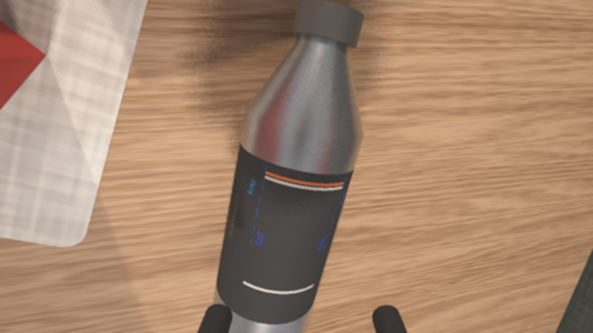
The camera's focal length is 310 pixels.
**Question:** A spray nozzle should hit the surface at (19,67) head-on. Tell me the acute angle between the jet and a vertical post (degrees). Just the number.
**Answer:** 90

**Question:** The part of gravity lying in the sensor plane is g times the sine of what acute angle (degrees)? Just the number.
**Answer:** 26

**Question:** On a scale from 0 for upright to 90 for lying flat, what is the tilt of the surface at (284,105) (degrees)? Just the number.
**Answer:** 42

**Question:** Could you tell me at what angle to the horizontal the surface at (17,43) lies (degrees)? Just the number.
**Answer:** 90

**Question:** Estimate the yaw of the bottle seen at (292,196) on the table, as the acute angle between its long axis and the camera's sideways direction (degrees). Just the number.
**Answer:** 77

